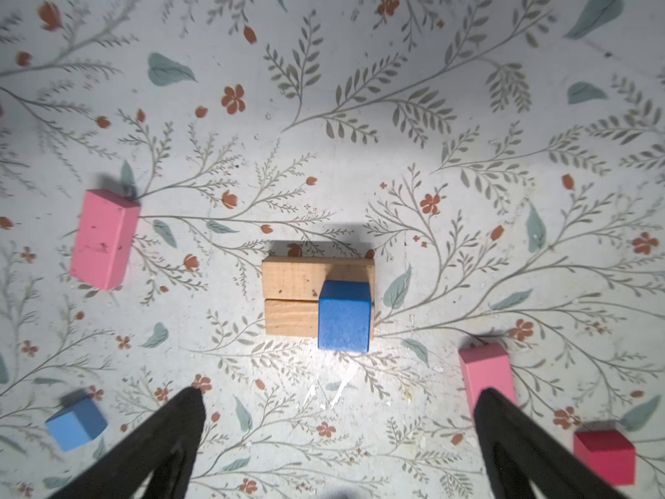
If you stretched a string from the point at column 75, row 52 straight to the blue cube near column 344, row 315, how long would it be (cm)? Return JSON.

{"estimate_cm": 23.5}

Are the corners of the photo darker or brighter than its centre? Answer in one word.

Darker

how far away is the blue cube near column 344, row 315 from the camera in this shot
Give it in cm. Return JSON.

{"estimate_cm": 15.7}

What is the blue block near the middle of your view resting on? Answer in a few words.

Plain wooden blocks

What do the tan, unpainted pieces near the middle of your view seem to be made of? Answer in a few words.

Light-coloured wood

